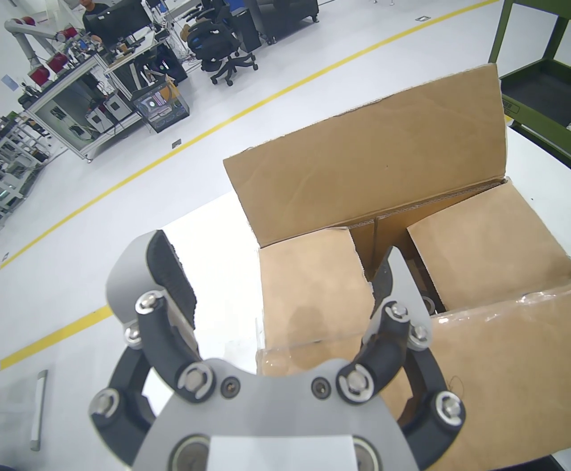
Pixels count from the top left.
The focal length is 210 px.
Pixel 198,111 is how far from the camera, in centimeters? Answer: 240
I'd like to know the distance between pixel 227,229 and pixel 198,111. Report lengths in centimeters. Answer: 247
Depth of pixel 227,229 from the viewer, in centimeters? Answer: 55
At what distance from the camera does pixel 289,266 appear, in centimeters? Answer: 26
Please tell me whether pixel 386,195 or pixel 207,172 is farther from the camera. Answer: pixel 207,172
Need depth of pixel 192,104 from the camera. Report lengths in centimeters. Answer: 256
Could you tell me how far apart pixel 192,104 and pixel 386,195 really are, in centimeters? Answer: 304
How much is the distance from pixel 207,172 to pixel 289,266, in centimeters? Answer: 172
